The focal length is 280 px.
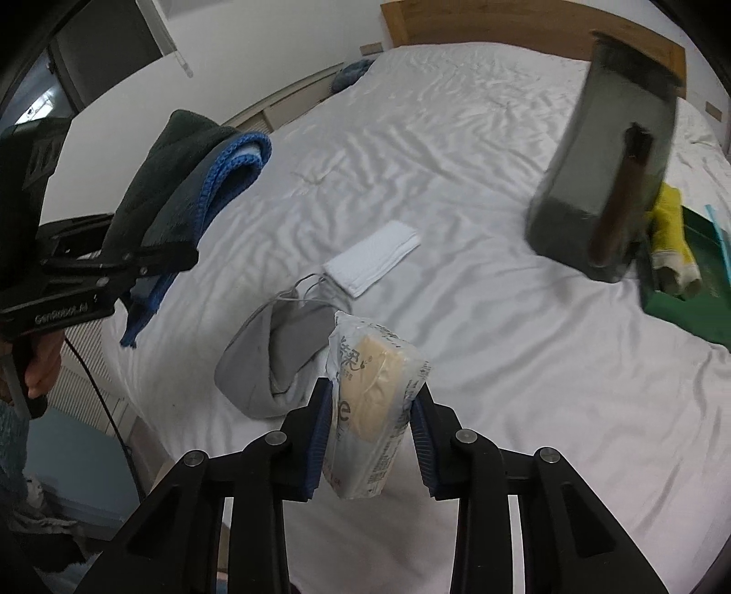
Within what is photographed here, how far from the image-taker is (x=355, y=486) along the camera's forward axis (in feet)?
0.344

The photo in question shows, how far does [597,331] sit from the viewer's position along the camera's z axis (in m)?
0.189

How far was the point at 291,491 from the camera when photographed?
0.205 ft

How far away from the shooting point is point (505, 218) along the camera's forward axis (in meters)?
0.285

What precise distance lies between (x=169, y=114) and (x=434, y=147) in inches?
44.33

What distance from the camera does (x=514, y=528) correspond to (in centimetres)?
13.8

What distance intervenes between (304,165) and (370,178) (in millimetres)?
174

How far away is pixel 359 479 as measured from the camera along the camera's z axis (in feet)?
0.342

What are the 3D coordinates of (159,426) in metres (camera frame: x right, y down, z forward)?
(-0.293, 0.166, 0.300)

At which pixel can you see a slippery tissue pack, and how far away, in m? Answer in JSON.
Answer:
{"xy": [371, 402], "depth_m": 0.099}

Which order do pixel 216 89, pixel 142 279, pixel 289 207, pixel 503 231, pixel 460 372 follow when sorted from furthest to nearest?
1. pixel 216 89
2. pixel 289 207
3. pixel 503 231
4. pixel 460 372
5. pixel 142 279

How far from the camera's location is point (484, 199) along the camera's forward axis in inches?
12.19

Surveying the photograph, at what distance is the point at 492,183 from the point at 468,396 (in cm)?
27.5

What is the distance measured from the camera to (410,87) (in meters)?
0.699

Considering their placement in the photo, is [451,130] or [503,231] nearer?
[503,231]

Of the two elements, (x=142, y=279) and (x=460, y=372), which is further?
(x=460, y=372)

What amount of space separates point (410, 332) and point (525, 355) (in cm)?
9.8

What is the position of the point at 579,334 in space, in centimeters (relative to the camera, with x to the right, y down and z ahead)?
(18.1, 2.2, 19.4)
